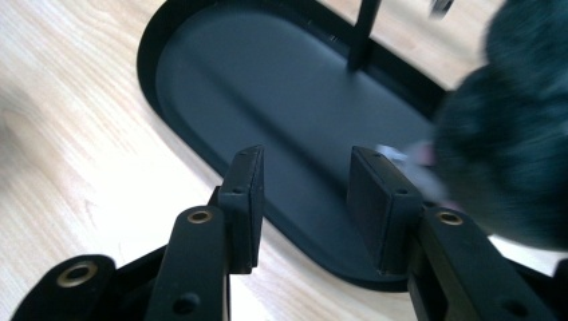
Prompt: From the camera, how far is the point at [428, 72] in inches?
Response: 9.6

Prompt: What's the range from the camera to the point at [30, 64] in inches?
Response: 10.8

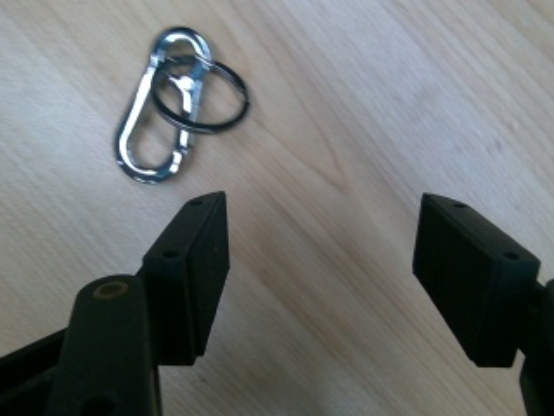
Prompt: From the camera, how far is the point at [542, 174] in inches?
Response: 4.9

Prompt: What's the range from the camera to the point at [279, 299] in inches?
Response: 5.0

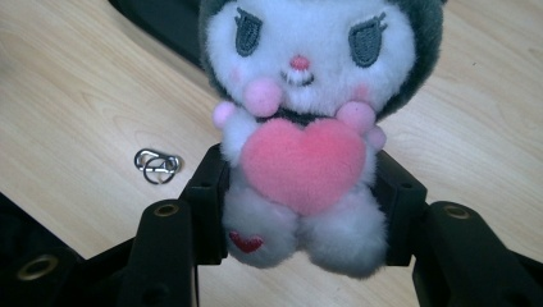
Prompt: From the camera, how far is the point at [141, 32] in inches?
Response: 11.7

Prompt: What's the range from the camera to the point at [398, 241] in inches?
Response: 3.0

